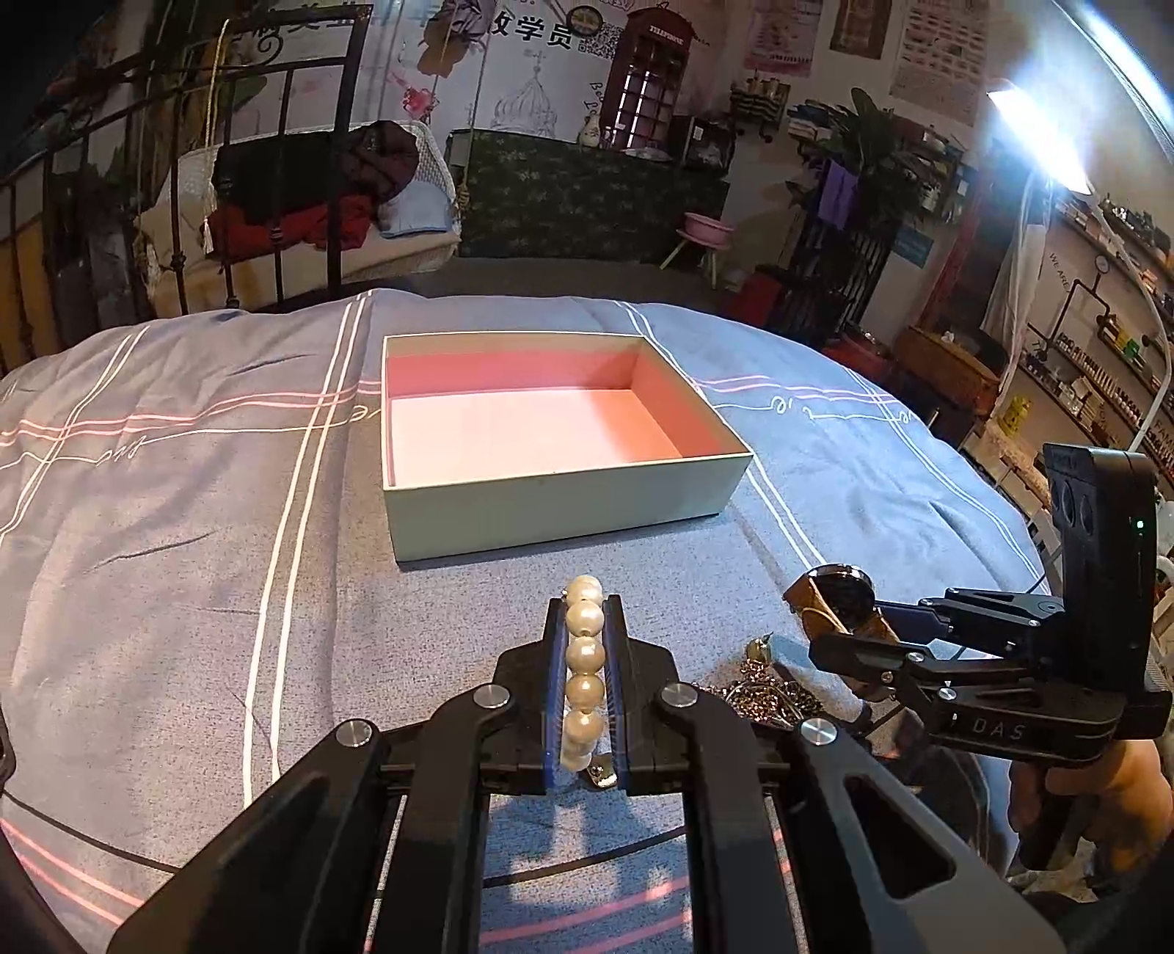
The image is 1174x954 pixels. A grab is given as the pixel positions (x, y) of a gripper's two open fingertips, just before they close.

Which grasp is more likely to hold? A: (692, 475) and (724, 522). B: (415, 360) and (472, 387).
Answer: B

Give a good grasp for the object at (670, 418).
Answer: [[361, 445], [404, 434]]

